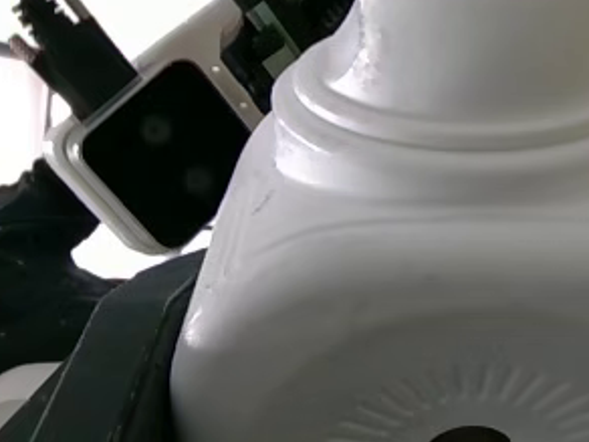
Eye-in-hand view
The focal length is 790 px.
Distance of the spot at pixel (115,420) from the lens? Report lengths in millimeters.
65mm
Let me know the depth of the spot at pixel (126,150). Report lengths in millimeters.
216mm
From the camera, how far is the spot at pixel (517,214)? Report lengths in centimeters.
6.5cm
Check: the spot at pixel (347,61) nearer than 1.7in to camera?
No
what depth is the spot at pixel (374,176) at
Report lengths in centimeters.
6.8cm
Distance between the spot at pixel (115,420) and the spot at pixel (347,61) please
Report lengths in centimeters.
3.7cm
